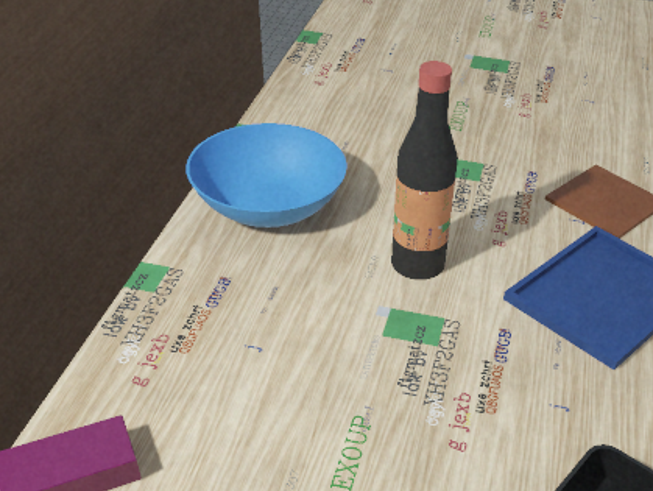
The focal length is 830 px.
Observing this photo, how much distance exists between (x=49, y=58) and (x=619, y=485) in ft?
2.66

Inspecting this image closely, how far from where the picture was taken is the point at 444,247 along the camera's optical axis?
882 mm

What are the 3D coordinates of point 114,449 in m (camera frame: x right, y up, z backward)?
(-0.173, -0.168, -0.687)

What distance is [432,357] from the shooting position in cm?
80.2

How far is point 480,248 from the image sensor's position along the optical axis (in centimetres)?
93.6

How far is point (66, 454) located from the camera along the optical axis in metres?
0.68

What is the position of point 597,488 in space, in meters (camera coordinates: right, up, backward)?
(0.232, -0.207, -0.675)

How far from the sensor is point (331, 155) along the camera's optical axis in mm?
1004

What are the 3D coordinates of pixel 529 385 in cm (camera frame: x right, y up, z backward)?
(19.4, -13.4, -77.2)

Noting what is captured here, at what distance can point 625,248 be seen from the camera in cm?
92.2

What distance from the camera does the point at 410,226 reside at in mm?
854

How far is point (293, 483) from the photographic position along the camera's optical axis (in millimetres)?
689

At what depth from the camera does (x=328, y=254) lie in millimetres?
927
